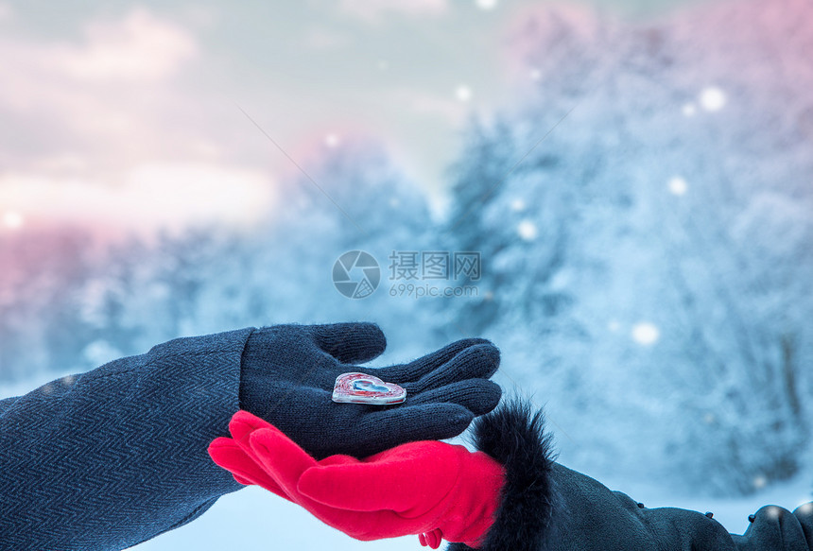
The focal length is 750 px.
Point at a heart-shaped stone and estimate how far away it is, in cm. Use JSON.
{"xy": [367, 390], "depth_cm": 51.0}
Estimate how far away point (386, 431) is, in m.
0.485
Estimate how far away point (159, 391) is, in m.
0.496
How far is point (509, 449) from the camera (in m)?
0.485
